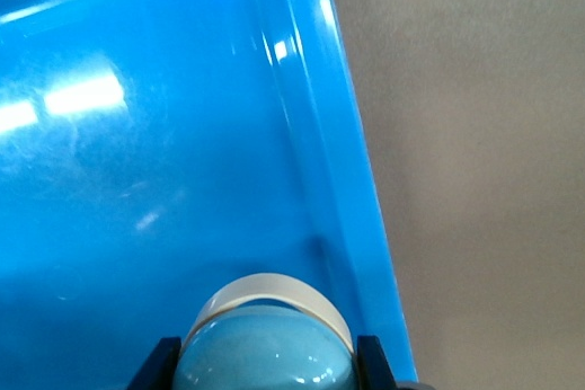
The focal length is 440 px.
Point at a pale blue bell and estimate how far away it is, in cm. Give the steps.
Location: (266, 374)
Endpoints: (176, 368), (356, 368)
Apparent size = 356 - 176 = 180 px
True size ≈ 5.4 cm
Distance = focal length * true size / apparent size = 440 * 5.4 / 180 = 13.2 cm
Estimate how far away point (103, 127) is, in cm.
17.2
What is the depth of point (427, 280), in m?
0.189
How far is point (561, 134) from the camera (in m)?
0.171
